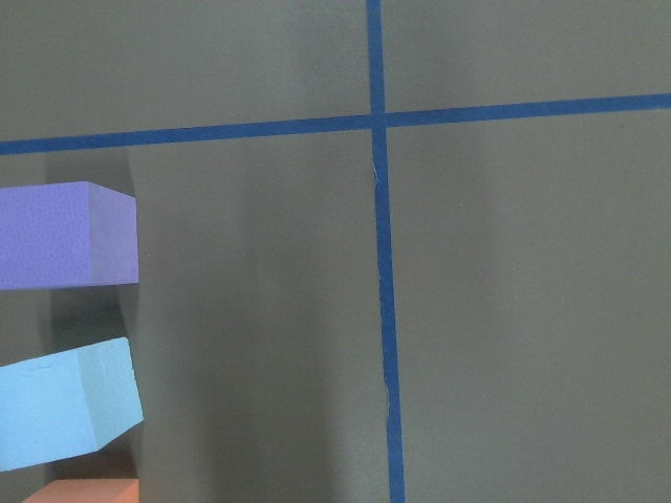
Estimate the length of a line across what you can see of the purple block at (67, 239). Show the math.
Physical size ≈ 6.1 cm
Opposite edges: (65, 184), (69, 286)
Apparent size = √((69 − 65)² + (286 − 184)²) = 102 px
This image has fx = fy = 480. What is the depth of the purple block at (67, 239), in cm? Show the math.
Distance from the camera = focal length × physical size ÷ apparent size = 480 × 6.1 ÷ 102 = 28.7 cm
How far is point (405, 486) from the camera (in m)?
0.324
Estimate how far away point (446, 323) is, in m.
0.328
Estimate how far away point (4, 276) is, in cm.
28.4
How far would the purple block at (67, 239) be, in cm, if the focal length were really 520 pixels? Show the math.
Distance from the camera = focal length × physical size ÷ apparent size = 520 × 6.1 ÷ 102 = 31.1 cm
